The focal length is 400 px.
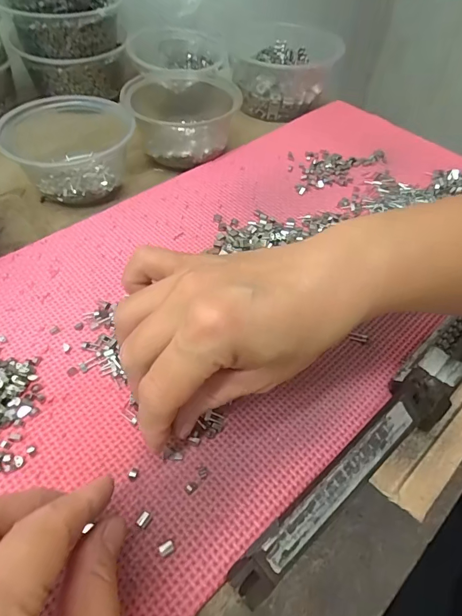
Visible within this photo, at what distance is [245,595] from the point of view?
18.5cm

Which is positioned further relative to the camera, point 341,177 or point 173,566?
point 341,177

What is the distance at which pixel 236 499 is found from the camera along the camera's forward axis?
0.208 m

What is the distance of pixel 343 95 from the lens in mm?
1021

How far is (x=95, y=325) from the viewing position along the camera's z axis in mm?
271

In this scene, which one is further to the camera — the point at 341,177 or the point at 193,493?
the point at 341,177

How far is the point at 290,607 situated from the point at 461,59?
1071 millimetres

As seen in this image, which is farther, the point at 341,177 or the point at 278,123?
the point at 278,123

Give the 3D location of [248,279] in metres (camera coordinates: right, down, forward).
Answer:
(0.008, -0.013, 0.175)

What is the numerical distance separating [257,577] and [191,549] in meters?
0.034

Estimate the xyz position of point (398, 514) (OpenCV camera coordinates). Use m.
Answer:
(0.093, 0.115, 0.221)

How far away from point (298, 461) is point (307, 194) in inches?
9.81

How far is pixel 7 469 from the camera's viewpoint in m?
0.209

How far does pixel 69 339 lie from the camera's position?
0.867 ft

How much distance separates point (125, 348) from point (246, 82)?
0.423 m

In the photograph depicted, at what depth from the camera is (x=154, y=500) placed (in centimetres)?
20.5

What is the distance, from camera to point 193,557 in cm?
19.1

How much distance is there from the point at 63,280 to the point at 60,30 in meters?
0.292

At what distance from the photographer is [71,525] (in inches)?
5.56

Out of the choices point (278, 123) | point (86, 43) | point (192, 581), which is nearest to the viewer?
point (192, 581)

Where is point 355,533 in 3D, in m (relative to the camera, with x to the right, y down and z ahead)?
(0.067, 0.121, 0.214)

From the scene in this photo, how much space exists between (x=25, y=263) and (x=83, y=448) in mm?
160

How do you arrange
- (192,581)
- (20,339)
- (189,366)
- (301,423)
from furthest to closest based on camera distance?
(20,339) > (301,423) > (192,581) > (189,366)
